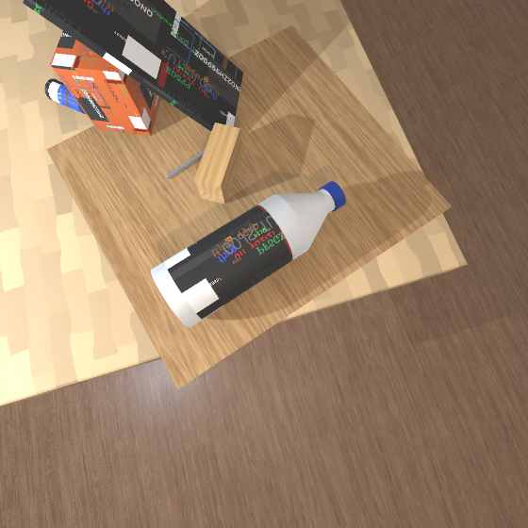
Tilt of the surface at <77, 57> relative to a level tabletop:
0°
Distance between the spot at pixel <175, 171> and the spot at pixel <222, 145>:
73 millimeters
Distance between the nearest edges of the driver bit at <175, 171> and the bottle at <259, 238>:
107 millimeters
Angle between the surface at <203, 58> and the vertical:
45°
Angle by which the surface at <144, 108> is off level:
90°
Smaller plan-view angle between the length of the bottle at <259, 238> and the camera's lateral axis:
34°
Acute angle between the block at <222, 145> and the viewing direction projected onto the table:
14°
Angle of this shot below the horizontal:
75°
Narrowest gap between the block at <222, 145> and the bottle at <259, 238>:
39 millimeters
